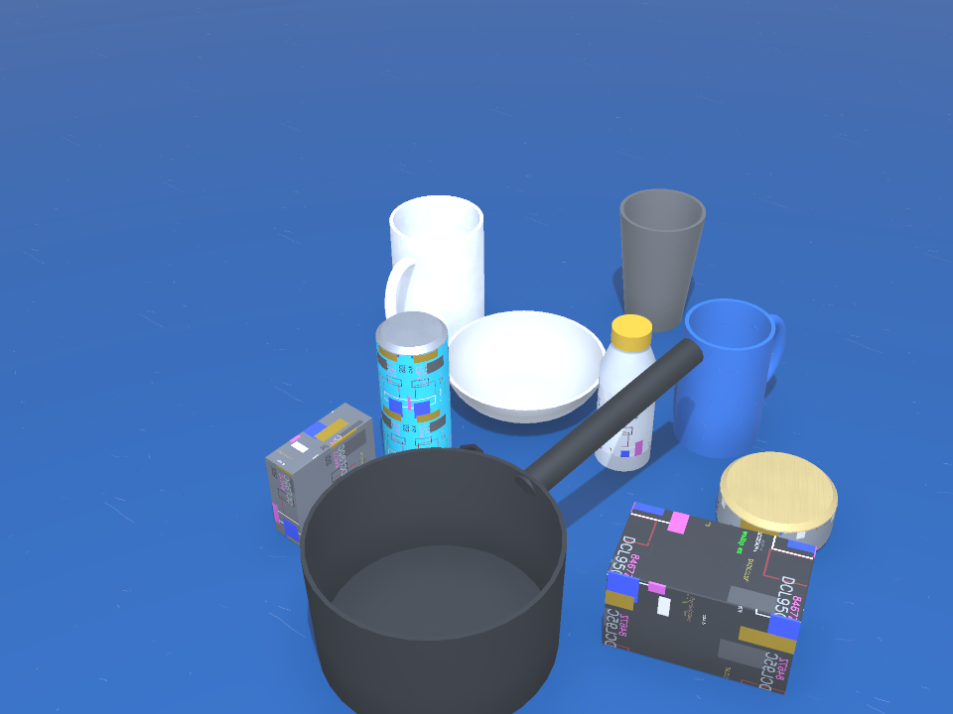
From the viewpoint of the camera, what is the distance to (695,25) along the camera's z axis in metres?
1.679

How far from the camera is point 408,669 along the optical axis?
726 millimetres

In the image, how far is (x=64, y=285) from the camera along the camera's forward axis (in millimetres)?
1183

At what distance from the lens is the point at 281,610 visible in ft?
2.790

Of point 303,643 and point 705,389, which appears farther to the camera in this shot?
point 705,389

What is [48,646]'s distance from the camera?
828 millimetres

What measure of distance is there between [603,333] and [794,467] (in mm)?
255

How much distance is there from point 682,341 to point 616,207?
1.392 feet

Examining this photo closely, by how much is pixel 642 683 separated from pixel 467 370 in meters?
0.339

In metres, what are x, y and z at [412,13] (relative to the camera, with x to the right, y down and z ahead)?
(-0.091, -0.489, 1.728)

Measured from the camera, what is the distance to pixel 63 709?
78.6 cm

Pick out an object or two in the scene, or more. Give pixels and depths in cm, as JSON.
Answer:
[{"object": "can", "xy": [778, 497], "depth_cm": 88.4}]

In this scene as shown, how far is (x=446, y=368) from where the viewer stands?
898 mm

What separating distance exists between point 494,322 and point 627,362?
0.192 meters

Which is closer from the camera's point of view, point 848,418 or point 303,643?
point 303,643

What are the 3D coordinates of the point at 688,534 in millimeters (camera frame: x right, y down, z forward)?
(140, 117, 805)

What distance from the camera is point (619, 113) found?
146.5cm

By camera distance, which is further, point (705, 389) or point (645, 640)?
point (705, 389)
